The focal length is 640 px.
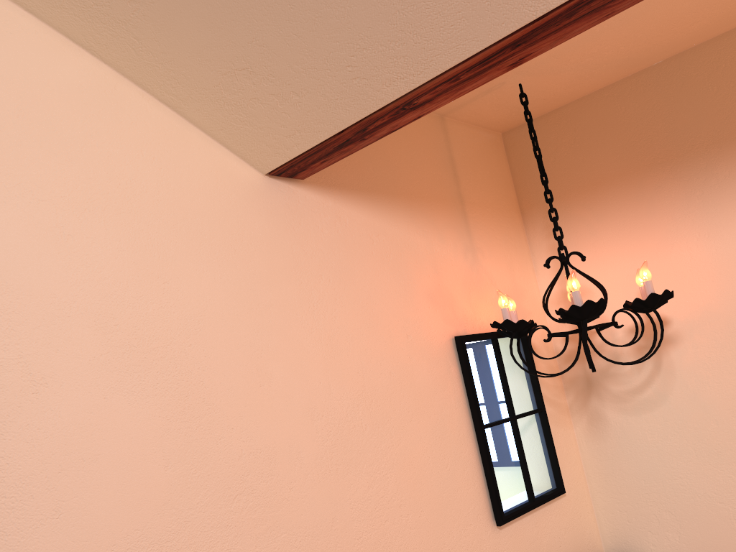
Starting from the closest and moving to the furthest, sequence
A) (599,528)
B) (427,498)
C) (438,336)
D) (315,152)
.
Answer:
(315,152) → (427,498) → (438,336) → (599,528)

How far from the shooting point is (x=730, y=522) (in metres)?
2.22

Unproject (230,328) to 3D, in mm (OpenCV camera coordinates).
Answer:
(-339, 66, 1569)

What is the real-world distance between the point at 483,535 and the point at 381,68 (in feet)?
4.86

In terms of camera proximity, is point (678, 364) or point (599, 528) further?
point (599, 528)

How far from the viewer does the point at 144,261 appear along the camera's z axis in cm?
145

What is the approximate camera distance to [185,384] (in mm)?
1450

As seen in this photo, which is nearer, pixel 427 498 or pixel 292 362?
pixel 292 362

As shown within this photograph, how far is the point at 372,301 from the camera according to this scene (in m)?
1.95

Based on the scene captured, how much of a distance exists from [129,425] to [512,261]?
1704mm

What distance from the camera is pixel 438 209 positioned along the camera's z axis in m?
2.32

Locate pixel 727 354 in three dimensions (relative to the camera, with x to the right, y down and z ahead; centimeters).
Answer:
(124, 18, 219)

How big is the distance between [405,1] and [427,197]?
1.09 m

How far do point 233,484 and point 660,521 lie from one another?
5.66 ft

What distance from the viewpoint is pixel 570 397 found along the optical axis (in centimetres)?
261

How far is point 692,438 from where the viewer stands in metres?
2.29

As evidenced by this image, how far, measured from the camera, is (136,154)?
1.51m

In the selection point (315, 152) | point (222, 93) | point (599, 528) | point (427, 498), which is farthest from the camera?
point (599, 528)

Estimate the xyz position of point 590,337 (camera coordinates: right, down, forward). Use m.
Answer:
(0.88, 0.14, 2.53)

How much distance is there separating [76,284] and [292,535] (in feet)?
2.57

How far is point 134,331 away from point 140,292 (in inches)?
3.6

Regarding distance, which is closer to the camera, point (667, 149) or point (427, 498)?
point (427, 498)

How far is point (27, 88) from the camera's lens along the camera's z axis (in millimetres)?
1375
